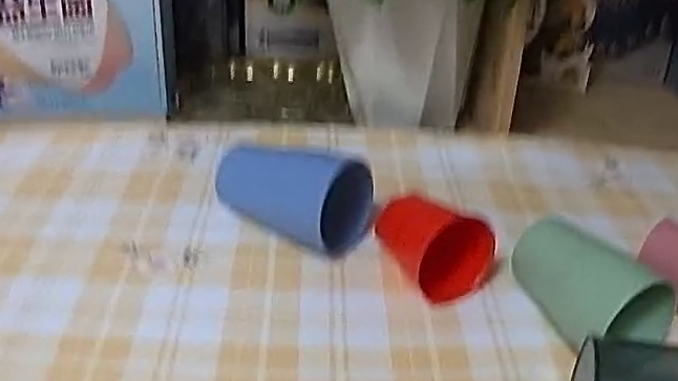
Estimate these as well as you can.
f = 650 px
In order to be centred horizontally, the red cup at (x=457, y=259) would have to be shifted to the left.
Horizontally in the image, the green cup at (x=586, y=283) is, relative to the red cup at (x=457, y=259), to the right.
